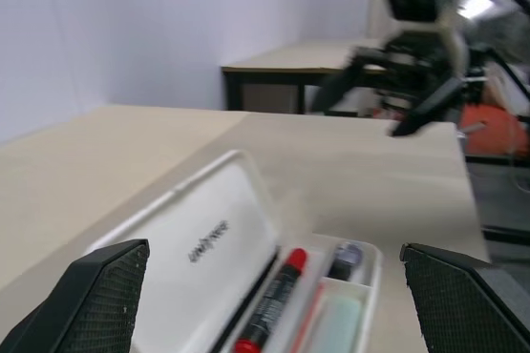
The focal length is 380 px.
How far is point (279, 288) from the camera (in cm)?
28.1
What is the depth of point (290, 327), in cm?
26.3
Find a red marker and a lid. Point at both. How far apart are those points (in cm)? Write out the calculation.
Red marker: at (249, 343), depth: about 23.3 cm
Lid: at (211, 231), depth: about 25.5 cm
Offset across the image: about 7.4 cm
Depth offset = 25.5 - 23.3 = 2.2 cm
Total distance = sqrt(offset across the image^2 + depth offset^2) = sqrt(7.4^2 + 2.2^2) = 7.7 cm
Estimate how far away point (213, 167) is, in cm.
26.6
